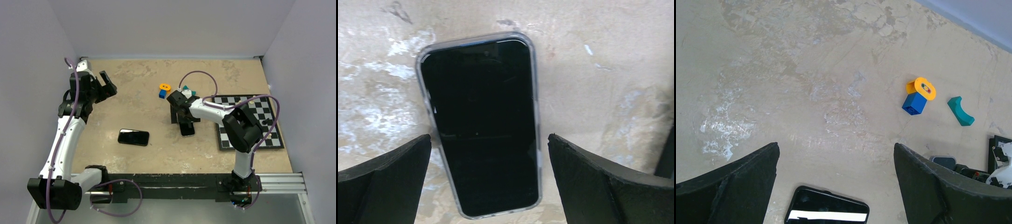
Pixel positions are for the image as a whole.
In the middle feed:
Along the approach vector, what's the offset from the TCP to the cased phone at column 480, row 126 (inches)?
0.5

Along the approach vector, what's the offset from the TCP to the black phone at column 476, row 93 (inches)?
1.0

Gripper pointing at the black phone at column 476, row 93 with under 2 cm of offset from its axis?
no

